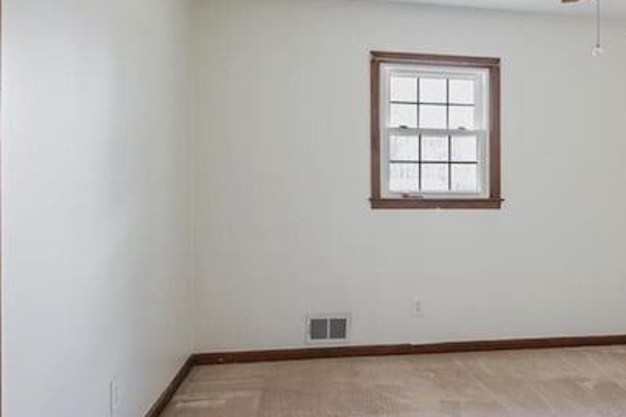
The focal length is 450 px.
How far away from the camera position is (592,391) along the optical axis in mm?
2498

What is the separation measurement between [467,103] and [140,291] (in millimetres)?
2494

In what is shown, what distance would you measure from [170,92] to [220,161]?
0.63 m

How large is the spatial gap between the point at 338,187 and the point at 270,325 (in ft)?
3.48

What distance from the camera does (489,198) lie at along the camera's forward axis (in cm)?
319

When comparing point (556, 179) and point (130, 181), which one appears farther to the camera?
point (556, 179)

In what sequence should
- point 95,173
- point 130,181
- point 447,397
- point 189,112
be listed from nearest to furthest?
point 95,173
point 130,181
point 447,397
point 189,112

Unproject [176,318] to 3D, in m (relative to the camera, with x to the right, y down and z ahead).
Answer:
(-0.79, 0.64, 2.89)

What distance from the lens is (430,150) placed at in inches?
128

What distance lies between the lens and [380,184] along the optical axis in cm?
320

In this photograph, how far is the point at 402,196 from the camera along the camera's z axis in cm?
321

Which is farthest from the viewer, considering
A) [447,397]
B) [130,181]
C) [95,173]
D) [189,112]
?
[189,112]

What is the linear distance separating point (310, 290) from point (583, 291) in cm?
205

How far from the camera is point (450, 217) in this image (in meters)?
3.20

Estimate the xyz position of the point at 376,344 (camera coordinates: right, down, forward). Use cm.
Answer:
(46, 96, 324)

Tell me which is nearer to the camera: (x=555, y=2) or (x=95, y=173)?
(x=95, y=173)

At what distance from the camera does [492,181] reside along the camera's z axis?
3.19 m

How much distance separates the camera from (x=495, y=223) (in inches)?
126

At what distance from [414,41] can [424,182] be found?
3.42 ft

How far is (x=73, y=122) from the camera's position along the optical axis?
1.60 metres

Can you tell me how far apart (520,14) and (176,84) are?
249 centimetres

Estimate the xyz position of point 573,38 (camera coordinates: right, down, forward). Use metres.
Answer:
(2.00, -1.31, 3.13)
